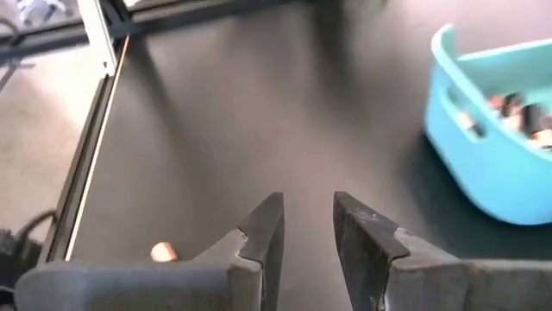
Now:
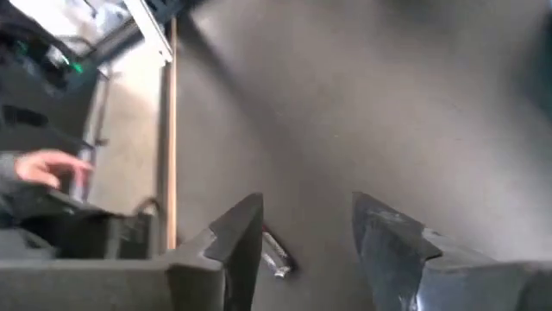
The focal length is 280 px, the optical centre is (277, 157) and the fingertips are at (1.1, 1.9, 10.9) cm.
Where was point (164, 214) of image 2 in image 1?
[62, 228]
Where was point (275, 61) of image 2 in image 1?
[217, 106]
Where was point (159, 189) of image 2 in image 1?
[62, 202]
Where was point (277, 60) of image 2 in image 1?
[219, 105]
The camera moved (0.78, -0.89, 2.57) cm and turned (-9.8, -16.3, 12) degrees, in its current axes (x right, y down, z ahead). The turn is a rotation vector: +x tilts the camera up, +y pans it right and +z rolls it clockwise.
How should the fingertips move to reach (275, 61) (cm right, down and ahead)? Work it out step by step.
In image 1: (217, 106)
Lens distortion: small
With the camera's turn undone = (217, 106) rotated by (9.8, 16.3, -12) degrees = (282, 62)
Shift in x = 282 − 275 = 7 px, too small to triangulate
Estimated depth ≈ 29.4 cm
Right of the camera = (x − centre x) × depth / focal length = (275 − 277) × 29.4 / 280 = -0.2 cm
Down from the camera = (y − centre y) × depth / focal length = (61 − 157) × 29.4 / 280 = -10.1 cm
From the fingertips = (right, down, depth) − fingertips = (-0.2, -10.1, 29.4) − (1.1, 1.9, 10.9) = (-1.3, -12.0, 18.5) cm
Between the fingers? no
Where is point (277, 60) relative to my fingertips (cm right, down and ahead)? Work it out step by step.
In image 1: (219, 105)
Lens distortion: small
With the camera's turn undone = (219, 105) rotated by (9.8, 16.3, -12) degrees = (284, 61)
Shift in x = 284 − 277 = 7 px, too small to triangulate
Estimated depth ≈ 29.4 cm
Right of the camera = (x − centre x) × depth / focal length = (277 − 277) × 29.4 / 280 = 0.0 cm
Down from the camera = (y − centre y) × depth / focal length = (60 − 157) × 29.4 / 280 = -10.2 cm
From the fingertips = (right, down, depth) − fingertips = (0.0, -10.2, 29.4) − (1.1, 1.9, 10.9) = (-1.1, -12.1, 18.5) cm
Between the fingers? no
